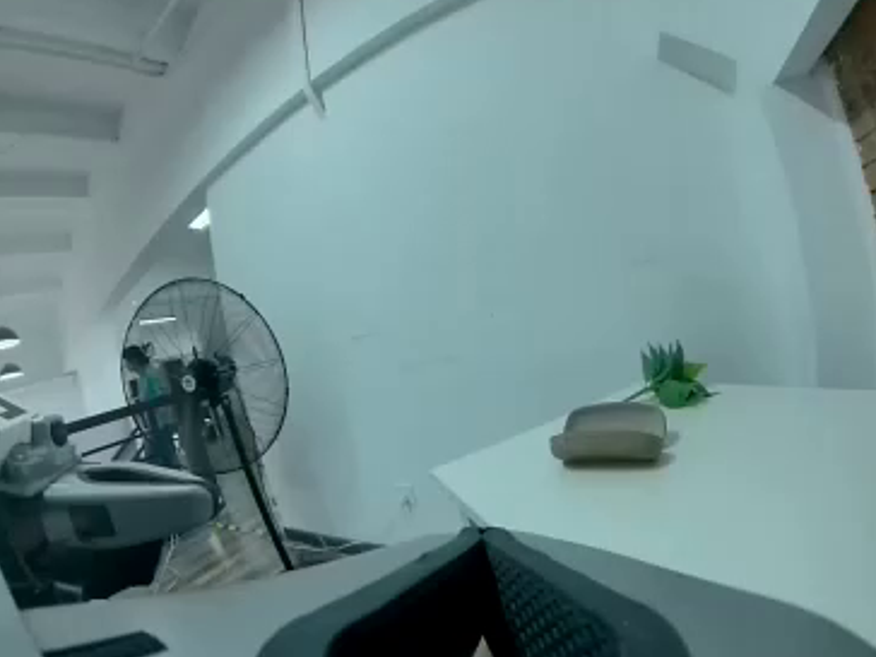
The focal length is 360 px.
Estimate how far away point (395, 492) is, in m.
1.457
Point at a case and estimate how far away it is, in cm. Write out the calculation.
Pixel: (614, 431)
Opposite edges: (561, 433), (667, 433)
Span in the image = 667 - 561 = 106 px
Actual span ≈ 15.3 cm
Distance from the camera = focal length · actual span / span in the image = 360 · 15.3 / 106 = 52.0 cm
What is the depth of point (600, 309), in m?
1.015
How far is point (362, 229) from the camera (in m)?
1.324
